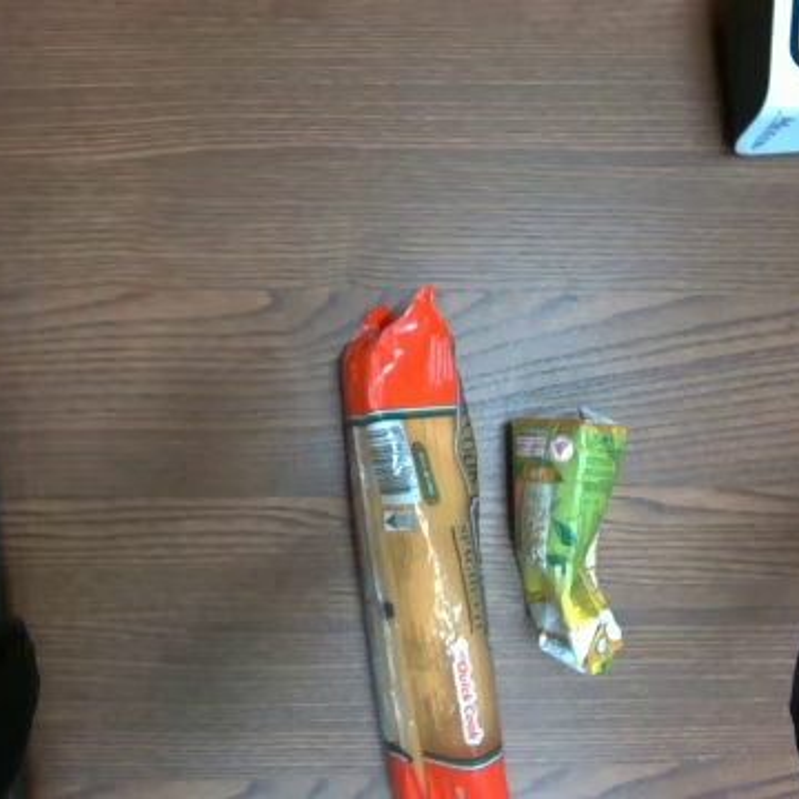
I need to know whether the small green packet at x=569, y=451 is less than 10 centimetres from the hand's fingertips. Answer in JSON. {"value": false}
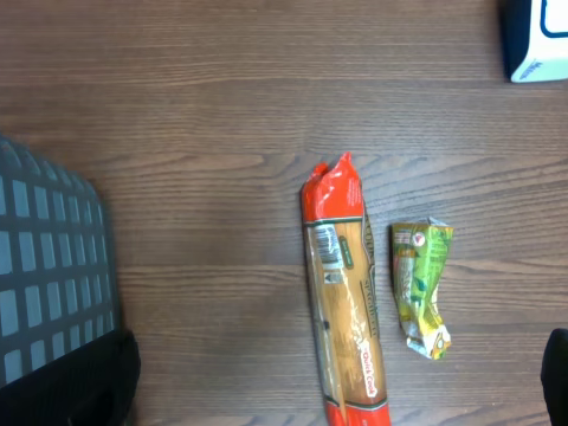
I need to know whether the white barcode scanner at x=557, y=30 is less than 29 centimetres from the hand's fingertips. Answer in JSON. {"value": false}
